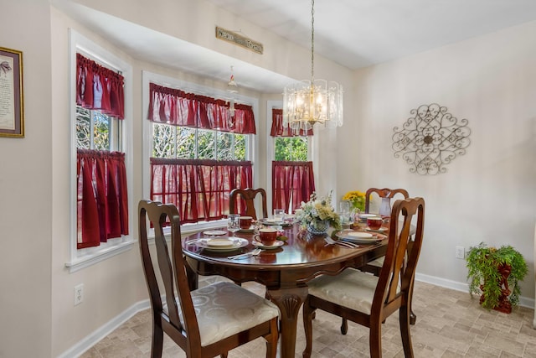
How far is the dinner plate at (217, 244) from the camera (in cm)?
177.1
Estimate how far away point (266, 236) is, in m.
1.817
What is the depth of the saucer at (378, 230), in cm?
229.3
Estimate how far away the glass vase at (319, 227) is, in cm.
212.1
